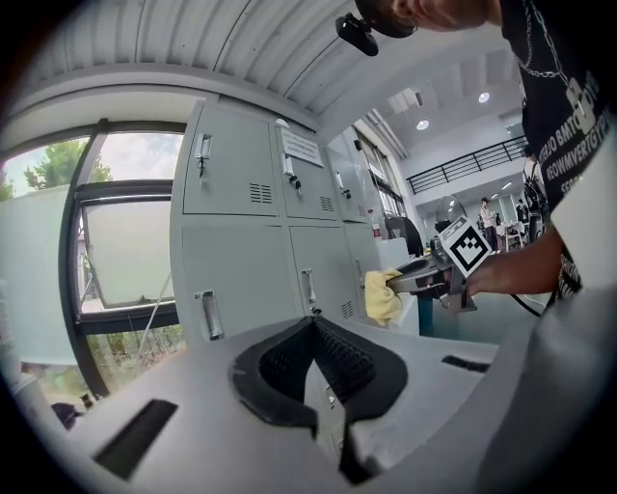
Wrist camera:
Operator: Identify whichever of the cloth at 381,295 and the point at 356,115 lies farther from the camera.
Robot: the point at 356,115
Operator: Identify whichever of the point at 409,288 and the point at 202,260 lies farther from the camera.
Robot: the point at 202,260
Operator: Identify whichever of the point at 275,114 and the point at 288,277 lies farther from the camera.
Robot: the point at 275,114
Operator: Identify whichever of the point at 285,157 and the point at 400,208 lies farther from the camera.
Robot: the point at 400,208
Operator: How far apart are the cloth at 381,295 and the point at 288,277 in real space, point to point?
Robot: 263 millimeters
